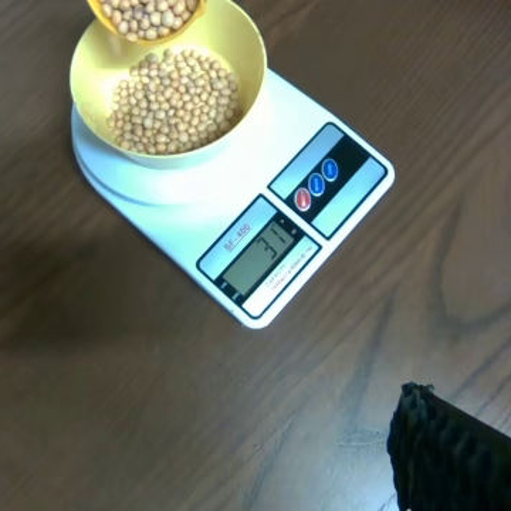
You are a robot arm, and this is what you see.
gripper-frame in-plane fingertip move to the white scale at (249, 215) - right 4.2 centimeters, down 4.1 centimeters
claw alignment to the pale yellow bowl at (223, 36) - right 2.4 centimeters, up 6.9 centimeters
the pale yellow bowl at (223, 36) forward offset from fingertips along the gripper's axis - 26.7 centimeters
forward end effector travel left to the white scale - 22.3 centimeters
